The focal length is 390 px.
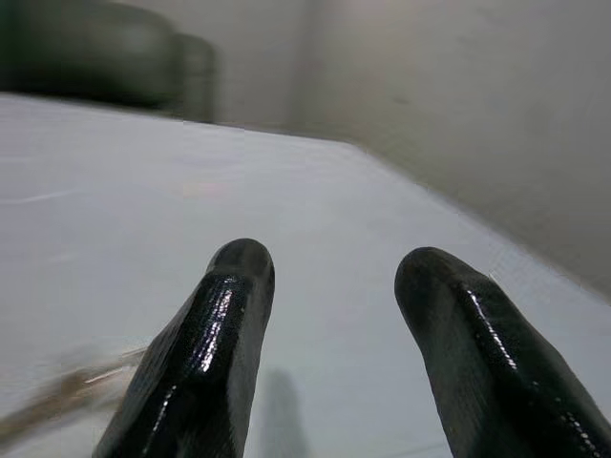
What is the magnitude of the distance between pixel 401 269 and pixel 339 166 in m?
0.68

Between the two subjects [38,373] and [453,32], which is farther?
[453,32]

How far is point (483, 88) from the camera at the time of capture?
815mm

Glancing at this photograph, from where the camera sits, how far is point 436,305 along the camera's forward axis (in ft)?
0.27

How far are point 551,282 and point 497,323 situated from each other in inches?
15.70

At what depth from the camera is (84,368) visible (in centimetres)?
19.0

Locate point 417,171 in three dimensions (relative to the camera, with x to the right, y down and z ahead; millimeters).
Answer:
(247, -129, 890)

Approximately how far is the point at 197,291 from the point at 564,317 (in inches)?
14.12

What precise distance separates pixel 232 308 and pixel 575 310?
0.38 metres

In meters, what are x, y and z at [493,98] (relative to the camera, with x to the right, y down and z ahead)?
(0.386, -0.272, 0.812)

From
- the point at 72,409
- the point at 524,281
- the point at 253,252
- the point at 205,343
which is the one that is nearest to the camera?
the point at 205,343

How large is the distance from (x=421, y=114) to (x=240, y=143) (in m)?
0.42

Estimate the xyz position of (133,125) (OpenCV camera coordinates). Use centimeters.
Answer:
(-39.0, -22.4, 84.3)

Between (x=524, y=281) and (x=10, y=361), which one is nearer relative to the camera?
(x=10, y=361)

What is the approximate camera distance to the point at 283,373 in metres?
0.21

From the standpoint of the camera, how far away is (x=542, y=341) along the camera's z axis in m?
0.07

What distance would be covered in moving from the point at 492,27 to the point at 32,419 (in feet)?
3.15

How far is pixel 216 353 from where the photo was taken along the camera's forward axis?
6.0 cm

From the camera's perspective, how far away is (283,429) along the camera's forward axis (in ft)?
0.58

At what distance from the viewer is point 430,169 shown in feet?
2.84

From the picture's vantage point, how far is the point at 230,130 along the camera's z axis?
82.1cm

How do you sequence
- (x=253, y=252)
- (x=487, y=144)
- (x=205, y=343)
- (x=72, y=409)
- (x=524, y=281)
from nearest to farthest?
1. (x=205, y=343)
2. (x=253, y=252)
3. (x=72, y=409)
4. (x=524, y=281)
5. (x=487, y=144)

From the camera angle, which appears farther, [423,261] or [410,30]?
[410,30]
